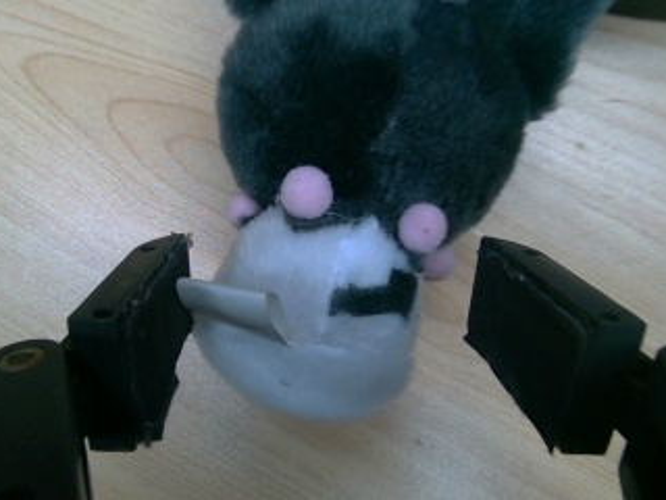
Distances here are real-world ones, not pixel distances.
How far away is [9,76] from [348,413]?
5.53 inches

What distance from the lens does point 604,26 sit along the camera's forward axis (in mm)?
135

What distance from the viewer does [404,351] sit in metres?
0.08

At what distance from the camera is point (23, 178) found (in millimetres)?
133

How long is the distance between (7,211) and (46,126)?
3.0cm

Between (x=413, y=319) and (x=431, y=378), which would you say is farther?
(x=431, y=378)

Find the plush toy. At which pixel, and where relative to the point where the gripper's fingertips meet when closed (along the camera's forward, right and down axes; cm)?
(354,157), offset (-2.4, 0.5, -2.5)

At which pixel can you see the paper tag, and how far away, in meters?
(234, 307), 0.074 meters

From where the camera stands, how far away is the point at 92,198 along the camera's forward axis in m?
0.14

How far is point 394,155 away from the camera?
0.293ft

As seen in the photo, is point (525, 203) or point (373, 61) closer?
point (373, 61)

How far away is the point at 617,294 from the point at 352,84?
108mm

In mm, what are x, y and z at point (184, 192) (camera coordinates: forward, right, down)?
(135, -46, -18)

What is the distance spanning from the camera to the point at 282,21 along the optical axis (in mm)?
86

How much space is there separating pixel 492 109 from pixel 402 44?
22 mm

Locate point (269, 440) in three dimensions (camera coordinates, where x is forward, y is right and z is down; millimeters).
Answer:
(142, -20, 60)

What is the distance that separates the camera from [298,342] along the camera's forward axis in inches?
2.90

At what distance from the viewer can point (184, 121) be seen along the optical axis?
0.13 metres

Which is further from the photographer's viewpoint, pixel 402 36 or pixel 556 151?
pixel 556 151
